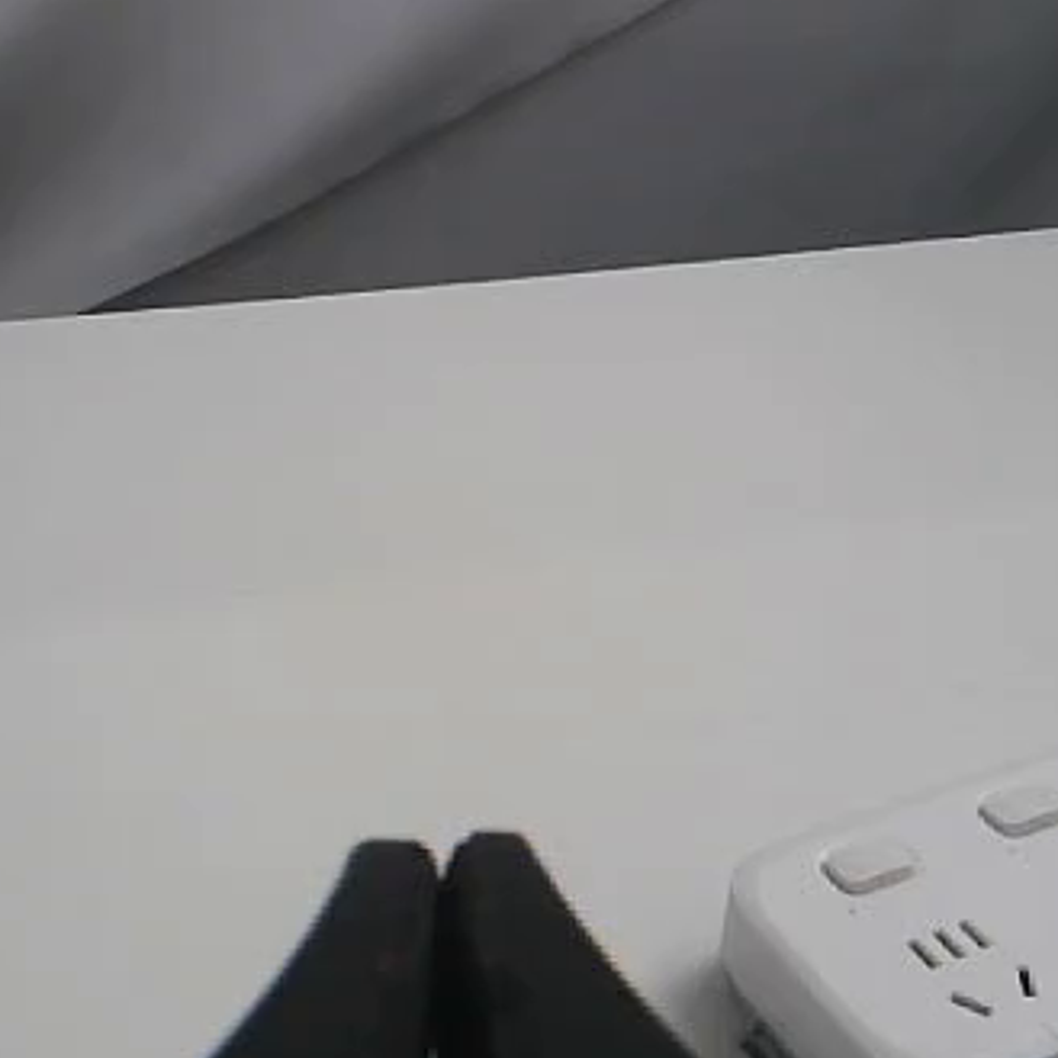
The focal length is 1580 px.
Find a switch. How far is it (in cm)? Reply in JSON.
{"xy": [863, 869], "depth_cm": 32.2}
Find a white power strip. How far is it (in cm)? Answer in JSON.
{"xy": [992, 953], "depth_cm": 30.5}
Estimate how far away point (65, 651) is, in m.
0.474
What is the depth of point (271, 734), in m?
0.435
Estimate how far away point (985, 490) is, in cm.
53.7
